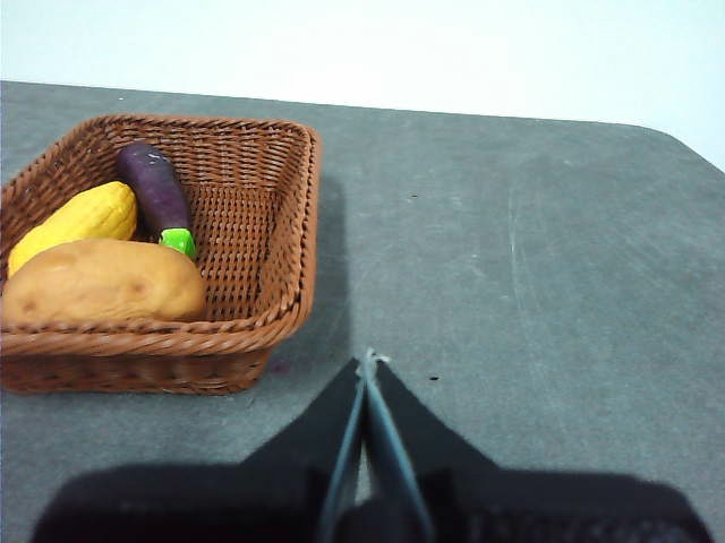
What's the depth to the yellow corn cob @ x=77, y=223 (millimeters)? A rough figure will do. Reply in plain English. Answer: Maybe 299 millimeters.
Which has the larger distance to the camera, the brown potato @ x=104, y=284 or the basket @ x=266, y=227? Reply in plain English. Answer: The basket is the more distant one.
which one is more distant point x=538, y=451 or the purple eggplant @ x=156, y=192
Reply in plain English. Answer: The purple eggplant @ x=156, y=192 is deeper.
